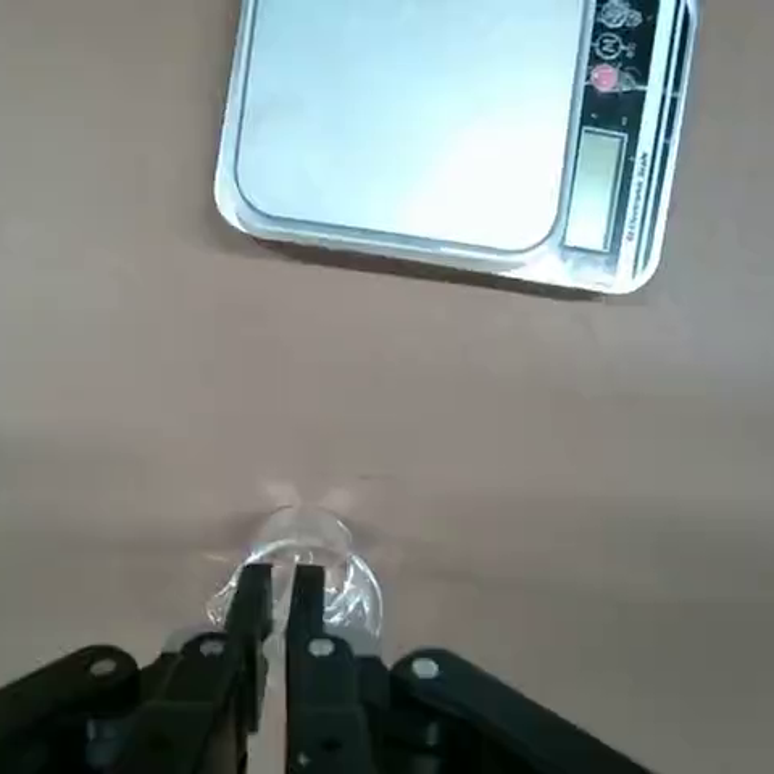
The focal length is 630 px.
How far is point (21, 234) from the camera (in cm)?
29.1
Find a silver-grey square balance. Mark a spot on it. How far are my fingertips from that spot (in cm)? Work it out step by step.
Where the fingertips would meet: pixel (285, 599), depth: about 15.6 cm
Silver-grey square balance: pixel (482, 136), depth: about 26.3 cm
Forward = object depth - fingertip depth = 26.3 - 15.6 = 10.7 cm
Right of the fingertips: about 7.8 cm
Down from the fingertips: about -16.0 cm
Total distance = sqrt(forward^2 + right^2 + down^2) = sqrt(10.7^2 + 7.8^2 + (-16.0)^2) = 20.8 cm
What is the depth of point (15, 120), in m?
0.289
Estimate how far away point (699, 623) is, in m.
0.310
